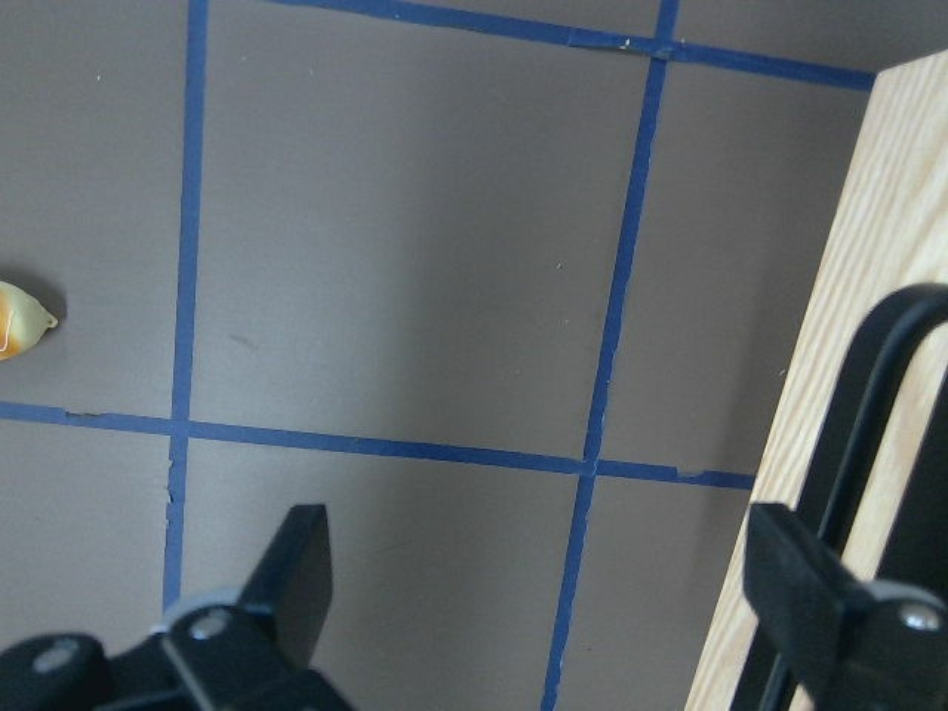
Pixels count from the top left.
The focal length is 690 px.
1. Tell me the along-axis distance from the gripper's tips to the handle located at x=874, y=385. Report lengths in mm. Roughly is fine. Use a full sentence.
Depth-wise, along the approach, the handle located at x=874, y=385 lies in front of the fingers by 12 millimeters.
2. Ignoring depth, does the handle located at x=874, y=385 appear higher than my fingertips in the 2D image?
Yes.
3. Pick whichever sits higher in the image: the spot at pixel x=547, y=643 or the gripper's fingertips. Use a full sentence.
The gripper's fingertips are higher in the image.
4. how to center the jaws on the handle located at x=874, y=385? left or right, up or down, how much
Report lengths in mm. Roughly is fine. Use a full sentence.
To face the handle located at x=874, y=385 head-on, the hand should translate 80 millimeters right and 29 millimeters up.
